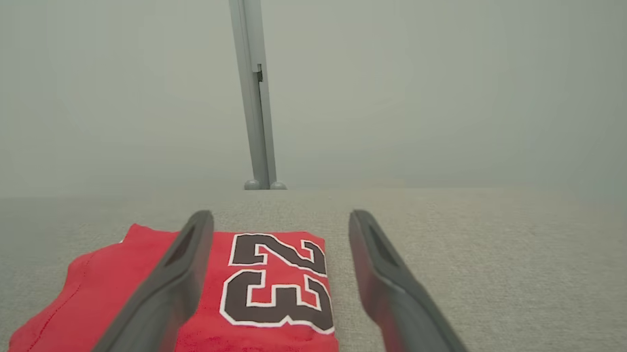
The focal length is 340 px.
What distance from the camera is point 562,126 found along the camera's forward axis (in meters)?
0.714

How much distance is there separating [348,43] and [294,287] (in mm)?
563

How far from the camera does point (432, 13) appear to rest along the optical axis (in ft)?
2.104

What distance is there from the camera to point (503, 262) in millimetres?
303

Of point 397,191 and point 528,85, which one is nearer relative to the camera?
point 397,191

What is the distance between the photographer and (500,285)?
0.901ft

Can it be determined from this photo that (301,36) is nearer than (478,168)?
Yes

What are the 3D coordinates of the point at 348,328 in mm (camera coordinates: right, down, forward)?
(23, 105, 230)

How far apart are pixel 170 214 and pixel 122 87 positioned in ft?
1.611

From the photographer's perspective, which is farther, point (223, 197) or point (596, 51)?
point (596, 51)

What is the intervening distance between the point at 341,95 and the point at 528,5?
0.354 meters

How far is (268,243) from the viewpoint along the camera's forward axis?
0.261 m

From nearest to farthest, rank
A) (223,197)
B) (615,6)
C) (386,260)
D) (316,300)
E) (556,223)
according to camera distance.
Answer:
(386,260), (316,300), (556,223), (223,197), (615,6)

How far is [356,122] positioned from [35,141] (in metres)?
0.812

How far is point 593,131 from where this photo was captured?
2.343 ft

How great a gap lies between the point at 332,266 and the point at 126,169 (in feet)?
2.384

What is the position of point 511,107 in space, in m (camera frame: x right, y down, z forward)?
(0.384, -0.134, 0.704)

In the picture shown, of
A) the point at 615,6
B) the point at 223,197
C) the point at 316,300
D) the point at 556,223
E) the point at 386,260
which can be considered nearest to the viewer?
the point at 386,260

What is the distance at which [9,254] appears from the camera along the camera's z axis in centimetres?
31.7

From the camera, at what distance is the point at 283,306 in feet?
0.670

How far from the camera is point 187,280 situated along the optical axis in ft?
0.254

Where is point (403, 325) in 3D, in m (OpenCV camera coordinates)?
(0.018, 0.031, 0.070)

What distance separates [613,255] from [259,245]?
1.034 ft
